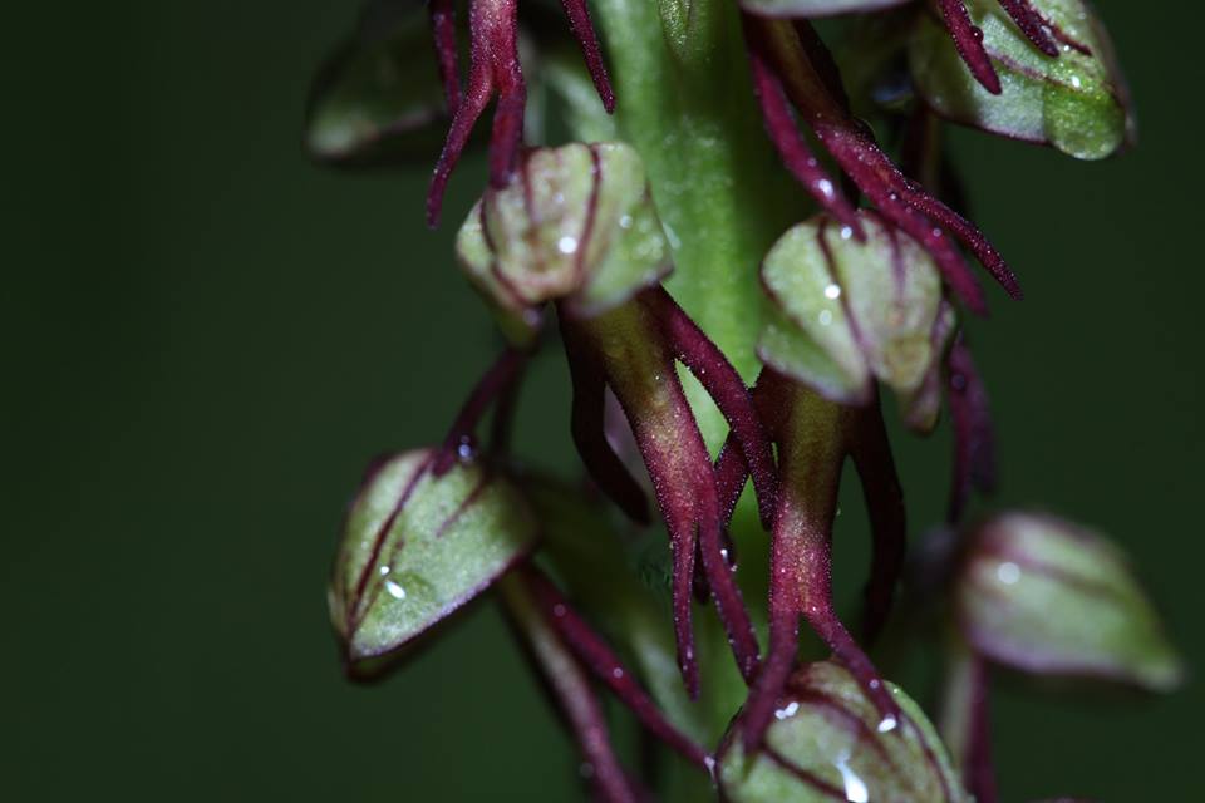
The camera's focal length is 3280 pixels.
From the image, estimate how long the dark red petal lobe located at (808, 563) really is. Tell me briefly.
close to 1.0 cm
